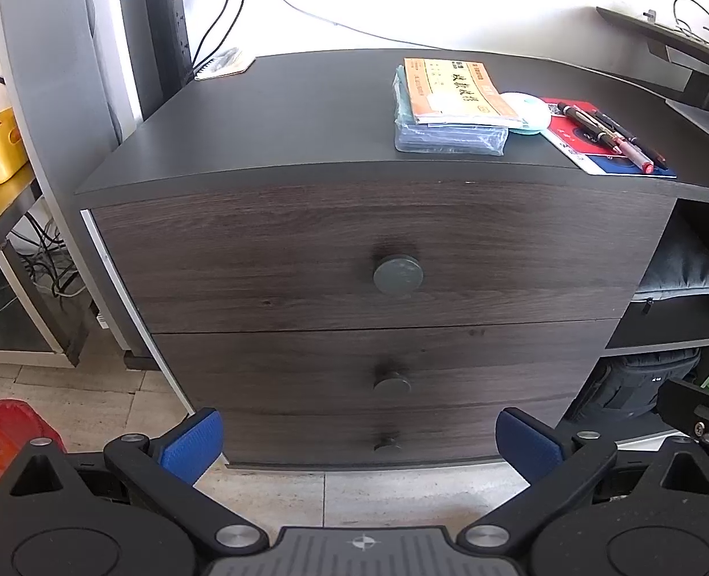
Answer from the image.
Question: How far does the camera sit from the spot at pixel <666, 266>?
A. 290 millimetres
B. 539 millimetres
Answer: B

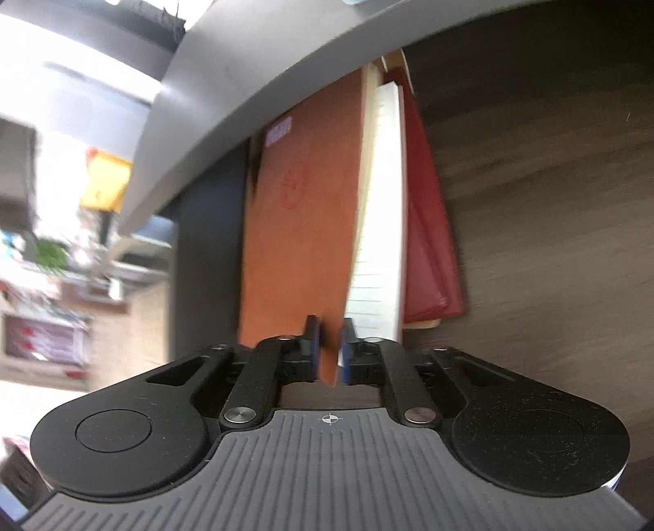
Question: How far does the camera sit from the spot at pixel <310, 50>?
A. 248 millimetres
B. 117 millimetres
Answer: B

